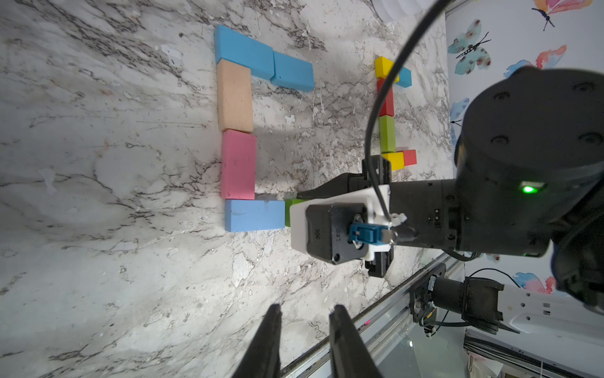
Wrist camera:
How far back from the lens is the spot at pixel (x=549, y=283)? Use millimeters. roughly 572 mm
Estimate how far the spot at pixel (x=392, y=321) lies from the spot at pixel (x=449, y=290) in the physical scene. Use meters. roughly 0.166 m
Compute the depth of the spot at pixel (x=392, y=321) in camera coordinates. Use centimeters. roughly 39.5 cm
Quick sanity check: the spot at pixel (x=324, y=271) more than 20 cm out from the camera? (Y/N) Y
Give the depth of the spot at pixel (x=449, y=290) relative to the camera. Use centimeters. roughly 46.0 cm
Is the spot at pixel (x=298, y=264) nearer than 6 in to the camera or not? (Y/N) N
